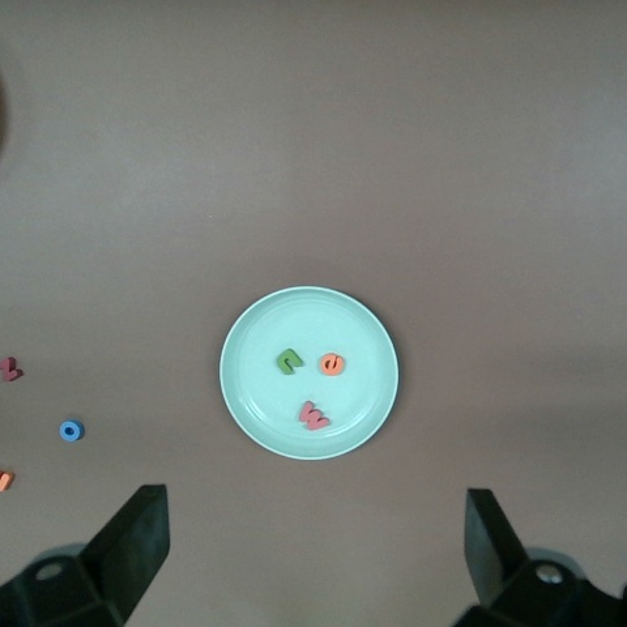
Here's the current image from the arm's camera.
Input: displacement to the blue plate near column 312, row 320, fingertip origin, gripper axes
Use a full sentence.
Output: Reaching the blue plate means the fingers travel 1.3 inches to the left, 0.2 inches up and 16.3 inches forward.
